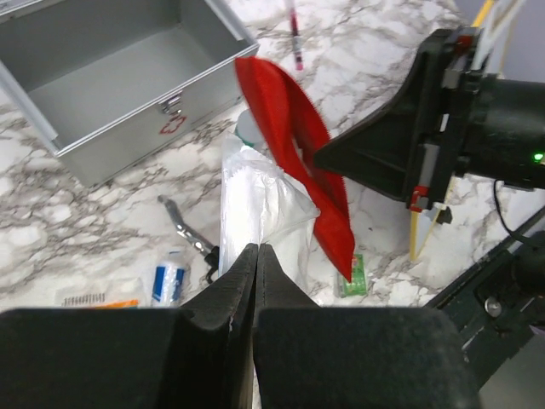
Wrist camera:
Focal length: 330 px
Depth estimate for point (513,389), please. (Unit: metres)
Approximately 0.501 m.
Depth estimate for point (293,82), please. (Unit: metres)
Approximately 0.237 m.
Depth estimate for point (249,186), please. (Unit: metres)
Approximately 0.159 m.
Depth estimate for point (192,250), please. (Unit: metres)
Approximately 0.433 m.
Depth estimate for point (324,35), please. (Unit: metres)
Approximately 0.575 m.
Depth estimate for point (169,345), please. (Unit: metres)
Approximately 0.035 m.
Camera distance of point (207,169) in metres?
Approximately 0.463 m.
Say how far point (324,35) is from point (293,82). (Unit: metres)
Approximately 0.406 m.
